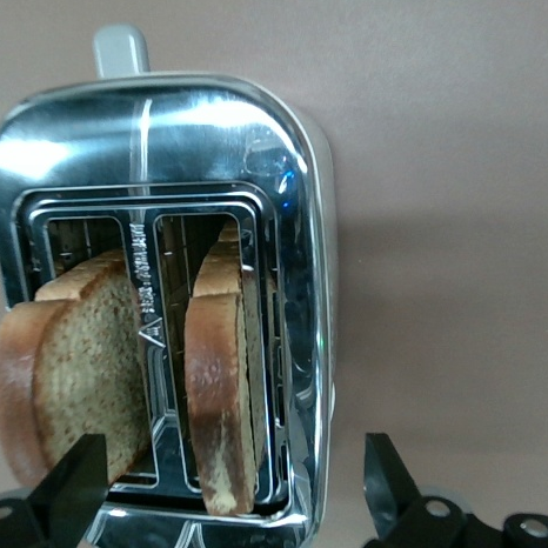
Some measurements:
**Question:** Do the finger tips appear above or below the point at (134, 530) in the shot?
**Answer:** The finger tips appear above the point at (134, 530) in the shot.

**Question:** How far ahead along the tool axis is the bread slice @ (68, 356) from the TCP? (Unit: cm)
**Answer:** Roughly 2.7 centimetres.

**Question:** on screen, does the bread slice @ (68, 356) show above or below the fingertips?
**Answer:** The bread slice @ (68, 356) appears above the fingertips in the photo.

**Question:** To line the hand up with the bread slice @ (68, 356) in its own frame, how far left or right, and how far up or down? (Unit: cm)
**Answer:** Shift 7.1 centimetres left and 2.4 centimetres up.

